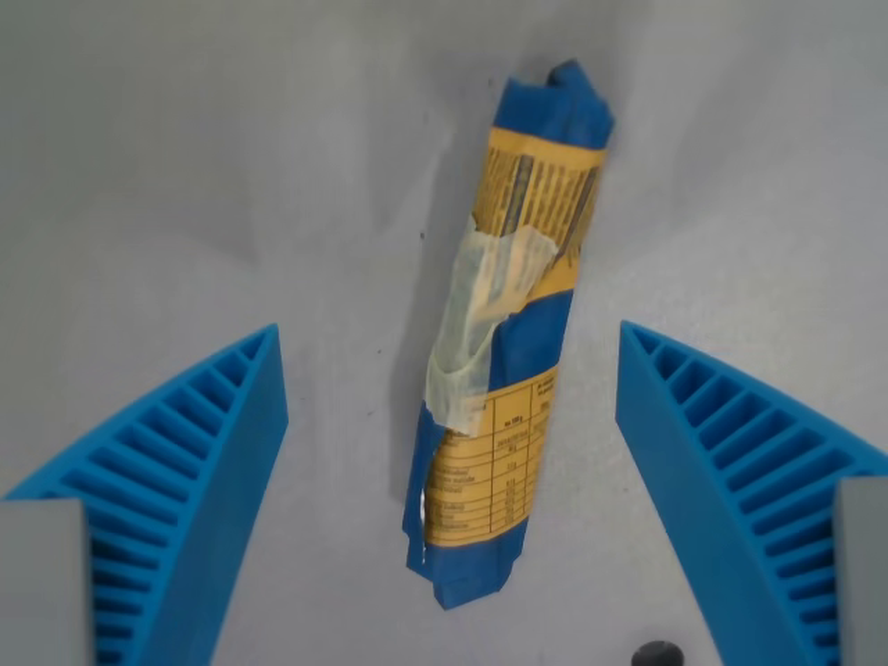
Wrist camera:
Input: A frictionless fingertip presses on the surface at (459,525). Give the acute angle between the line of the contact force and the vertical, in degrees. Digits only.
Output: 9
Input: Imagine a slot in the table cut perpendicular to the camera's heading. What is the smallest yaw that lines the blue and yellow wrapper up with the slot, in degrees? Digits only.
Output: 81
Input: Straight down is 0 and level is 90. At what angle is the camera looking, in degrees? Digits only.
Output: 21
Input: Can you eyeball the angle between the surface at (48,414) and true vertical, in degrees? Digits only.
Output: 90
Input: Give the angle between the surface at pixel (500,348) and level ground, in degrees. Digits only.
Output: 34
